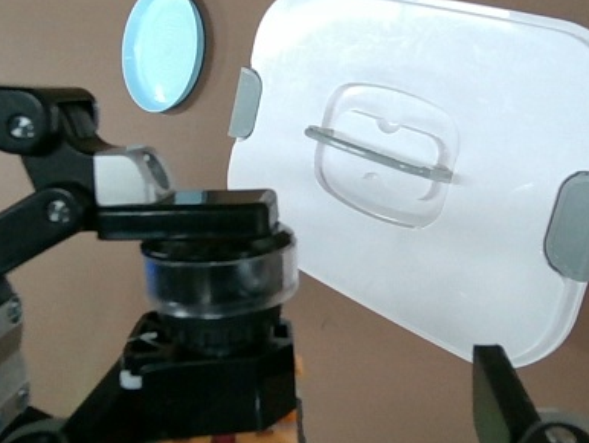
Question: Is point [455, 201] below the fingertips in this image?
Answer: No

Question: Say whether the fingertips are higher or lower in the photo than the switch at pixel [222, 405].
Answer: Higher

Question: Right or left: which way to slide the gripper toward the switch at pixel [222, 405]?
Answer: Left

